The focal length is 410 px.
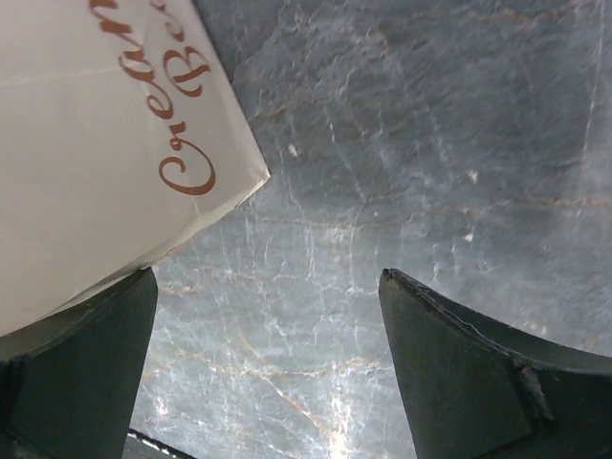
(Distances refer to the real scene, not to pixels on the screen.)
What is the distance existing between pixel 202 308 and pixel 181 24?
0.489ft

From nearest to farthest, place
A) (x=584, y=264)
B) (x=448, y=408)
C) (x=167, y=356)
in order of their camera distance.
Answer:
(x=448, y=408) < (x=584, y=264) < (x=167, y=356)

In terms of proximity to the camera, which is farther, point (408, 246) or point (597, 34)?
point (408, 246)

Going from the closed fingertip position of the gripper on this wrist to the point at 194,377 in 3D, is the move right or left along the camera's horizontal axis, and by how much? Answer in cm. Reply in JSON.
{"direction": "left", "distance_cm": 5.8}

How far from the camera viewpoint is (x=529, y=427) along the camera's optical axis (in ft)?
0.220

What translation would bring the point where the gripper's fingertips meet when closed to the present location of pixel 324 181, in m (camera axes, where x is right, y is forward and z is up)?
(0.022, 0.032, 0.038)

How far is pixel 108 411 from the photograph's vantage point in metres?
0.100

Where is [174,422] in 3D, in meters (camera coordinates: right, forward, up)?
(-0.094, 0.288, -0.138)

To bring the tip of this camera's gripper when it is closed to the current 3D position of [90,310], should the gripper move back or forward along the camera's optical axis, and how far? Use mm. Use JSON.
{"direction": "back", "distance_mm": 52}

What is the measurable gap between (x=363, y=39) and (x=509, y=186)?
7.5cm

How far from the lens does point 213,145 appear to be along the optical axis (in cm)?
16.9

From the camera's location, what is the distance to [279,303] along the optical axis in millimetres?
213

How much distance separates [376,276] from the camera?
0.186 m

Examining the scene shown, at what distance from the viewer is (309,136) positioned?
0.177 metres

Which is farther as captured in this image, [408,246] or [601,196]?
[408,246]

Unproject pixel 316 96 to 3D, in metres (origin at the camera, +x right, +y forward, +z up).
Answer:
(0.004, 0.169, 0.054)

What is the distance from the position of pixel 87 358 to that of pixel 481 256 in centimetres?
14.0

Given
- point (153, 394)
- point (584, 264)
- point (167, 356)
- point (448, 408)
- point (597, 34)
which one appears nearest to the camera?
point (448, 408)

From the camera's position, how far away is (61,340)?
0.259ft

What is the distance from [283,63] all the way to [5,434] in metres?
0.153

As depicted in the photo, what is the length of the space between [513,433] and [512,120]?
4.29 inches

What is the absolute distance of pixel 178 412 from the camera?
28.1 cm

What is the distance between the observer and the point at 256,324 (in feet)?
0.736

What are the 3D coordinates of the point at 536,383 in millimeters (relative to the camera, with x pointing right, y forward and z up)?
(35, 65, -23)

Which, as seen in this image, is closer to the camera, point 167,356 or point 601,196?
point 601,196

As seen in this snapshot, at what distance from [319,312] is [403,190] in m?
0.074

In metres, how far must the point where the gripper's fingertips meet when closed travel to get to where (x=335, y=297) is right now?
0.059
